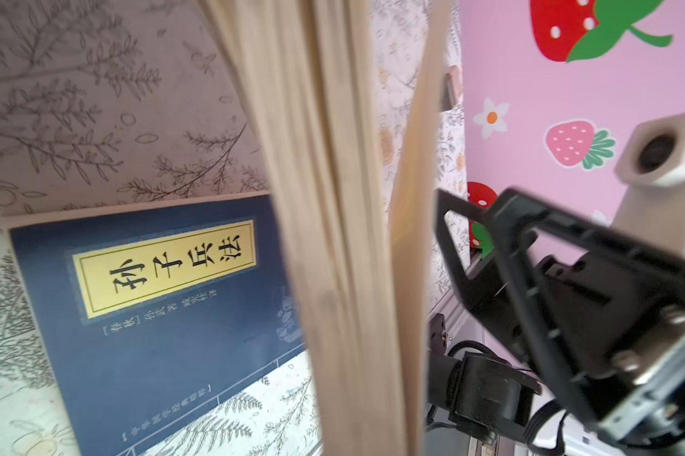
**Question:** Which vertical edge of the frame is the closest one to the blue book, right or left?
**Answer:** left

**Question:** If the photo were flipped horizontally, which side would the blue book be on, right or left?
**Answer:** right

